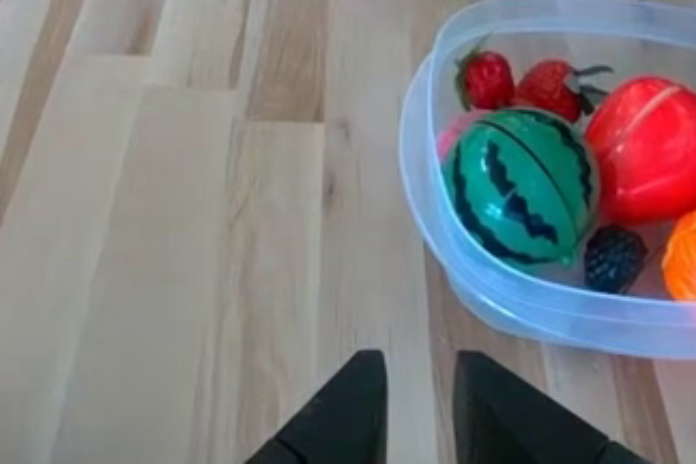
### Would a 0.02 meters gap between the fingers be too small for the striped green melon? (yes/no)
yes

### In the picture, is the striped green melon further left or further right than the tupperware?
left

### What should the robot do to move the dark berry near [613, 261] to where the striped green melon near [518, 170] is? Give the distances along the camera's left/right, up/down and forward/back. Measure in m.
left 0.042 meters, up 0.030 meters, back 0.030 meters

